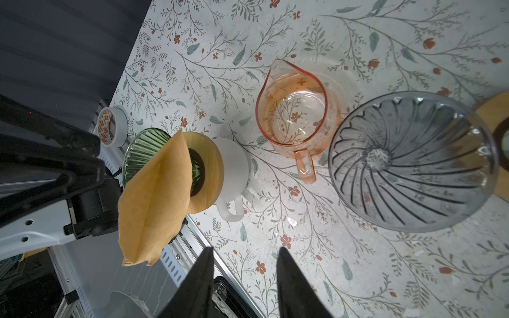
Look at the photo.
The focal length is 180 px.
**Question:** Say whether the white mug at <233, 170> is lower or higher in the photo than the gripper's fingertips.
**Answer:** higher

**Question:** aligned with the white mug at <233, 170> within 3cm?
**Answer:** no

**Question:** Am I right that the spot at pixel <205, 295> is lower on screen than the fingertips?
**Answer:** yes

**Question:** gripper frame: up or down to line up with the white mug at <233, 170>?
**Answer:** down

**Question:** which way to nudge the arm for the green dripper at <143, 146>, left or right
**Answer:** left

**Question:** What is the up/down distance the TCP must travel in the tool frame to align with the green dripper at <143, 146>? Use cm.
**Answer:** up: 0.4

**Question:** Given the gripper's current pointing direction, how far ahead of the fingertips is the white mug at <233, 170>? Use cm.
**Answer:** 16.7

